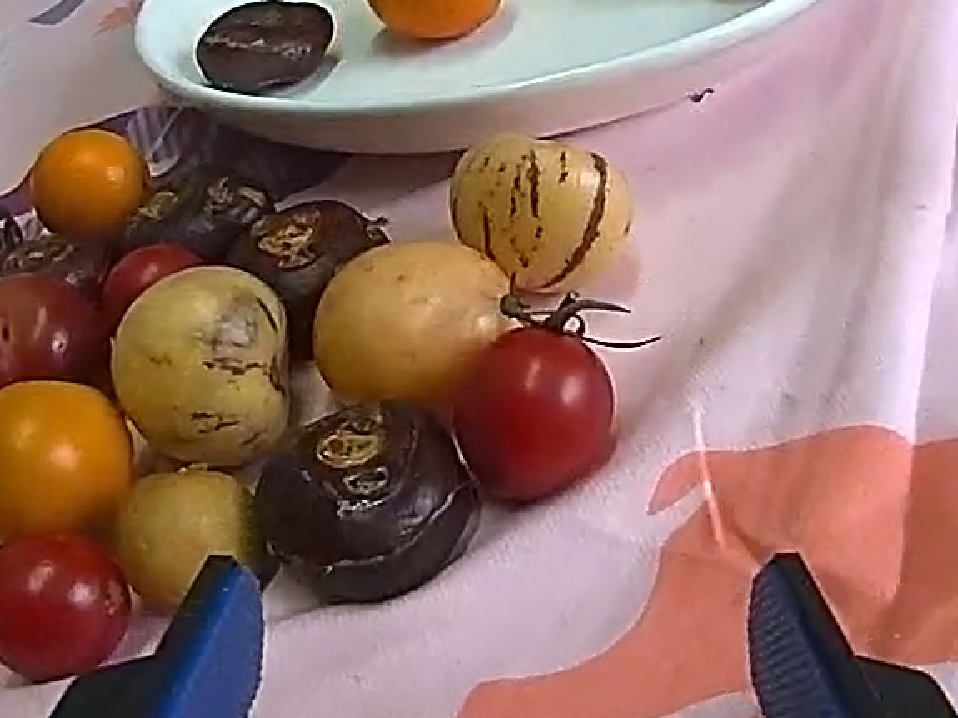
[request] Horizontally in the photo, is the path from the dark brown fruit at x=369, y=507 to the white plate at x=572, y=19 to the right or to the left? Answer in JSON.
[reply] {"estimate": "right"}
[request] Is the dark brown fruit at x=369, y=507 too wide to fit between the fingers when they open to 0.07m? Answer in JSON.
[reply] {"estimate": false}
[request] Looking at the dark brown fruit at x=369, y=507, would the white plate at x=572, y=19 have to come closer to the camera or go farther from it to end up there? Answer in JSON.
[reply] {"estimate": "closer"}
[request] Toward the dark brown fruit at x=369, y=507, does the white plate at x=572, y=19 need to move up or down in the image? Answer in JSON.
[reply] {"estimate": "down"}
